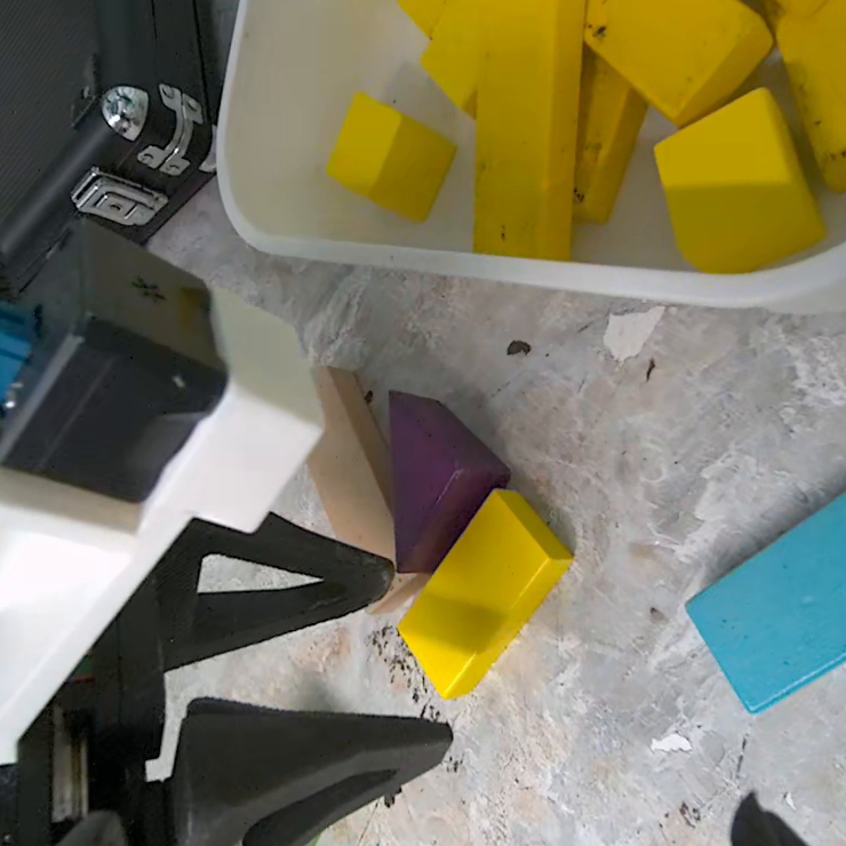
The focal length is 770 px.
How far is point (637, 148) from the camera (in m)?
0.244
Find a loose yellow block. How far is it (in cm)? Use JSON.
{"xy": [487, 588], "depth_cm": 24.5}
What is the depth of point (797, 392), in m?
0.207
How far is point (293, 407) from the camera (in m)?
0.124
